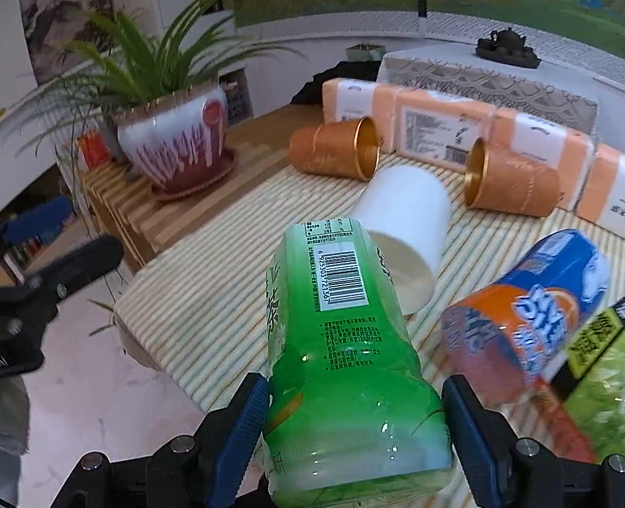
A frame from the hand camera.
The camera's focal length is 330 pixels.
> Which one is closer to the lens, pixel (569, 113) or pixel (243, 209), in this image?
pixel (243, 209)
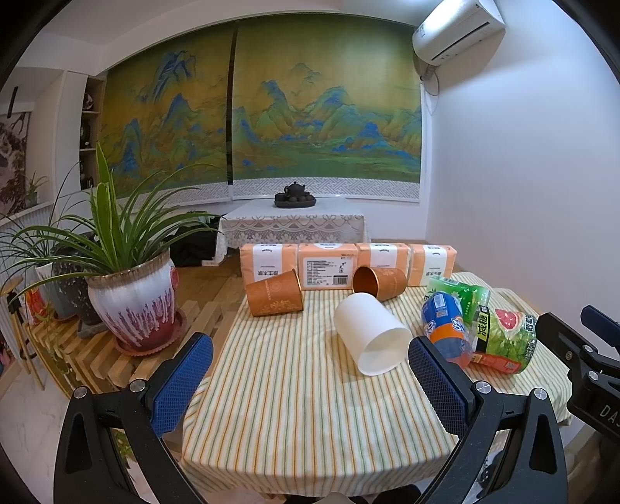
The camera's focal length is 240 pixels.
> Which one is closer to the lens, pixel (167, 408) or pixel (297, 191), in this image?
pixel (167, 408)
